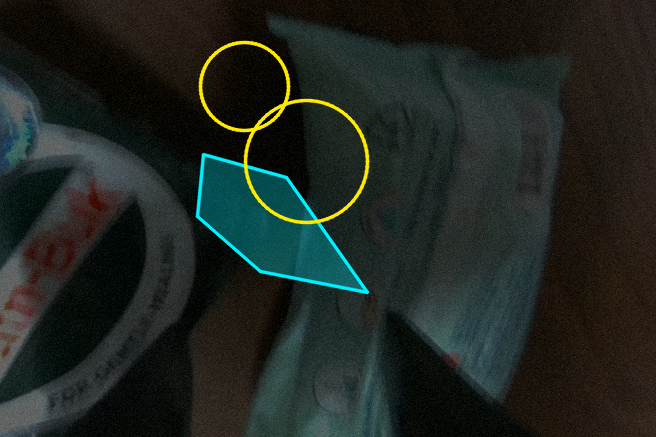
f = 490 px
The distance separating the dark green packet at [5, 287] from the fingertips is 4.9 centimeters.
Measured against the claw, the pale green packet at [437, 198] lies right.
